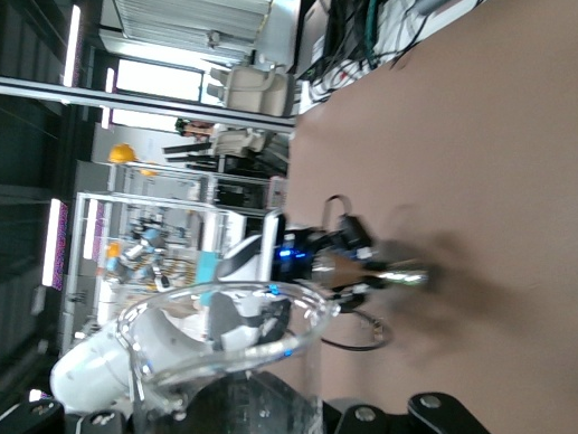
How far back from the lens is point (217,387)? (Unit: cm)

10.5

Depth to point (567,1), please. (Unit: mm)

409

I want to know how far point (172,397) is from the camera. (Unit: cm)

10.4

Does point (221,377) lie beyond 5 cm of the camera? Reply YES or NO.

YES

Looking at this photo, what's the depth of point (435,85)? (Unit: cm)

61.3

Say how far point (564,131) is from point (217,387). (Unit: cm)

41.5

